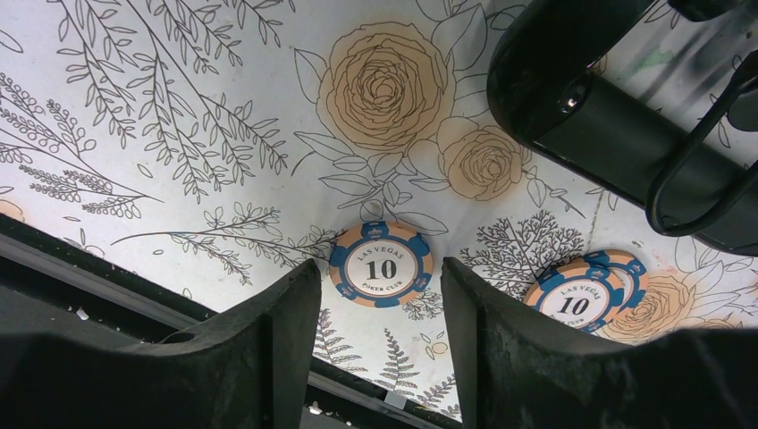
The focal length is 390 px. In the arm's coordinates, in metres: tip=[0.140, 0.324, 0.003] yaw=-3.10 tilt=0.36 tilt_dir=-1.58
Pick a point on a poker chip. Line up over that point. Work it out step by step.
Poker chip: at (380, 261)
Spot straight below the gripper: (380, 266)
Gap right in the image ≈ 0.000 m
Gap up in the image ≈ 0.004 m
Image right, in the arm's axes = (cos(yaw), sin(yaw)) = (cos(-3.10), sin(-3.10)) = (-0.999, -0.042)
Image up, in the arm's axes = (-sin(yaw), cos(yaw)) = (0.042, -0.999)
Move = gap right × image right + gap up × image up = 0.000 × (-0.999, -0.042) + 0.004 × (0.042, -0.999) = (0.000, -0.004) m
New position = tip + move = (0.140, 0.324) + (0.000, -0.004) = (0.140, 0.320) m
Length of the move = √(0.000² + (-0.004)²) = 0.004 m
Lined up before moving (within 0.02 m)? 0.004 < 0.02, so yes
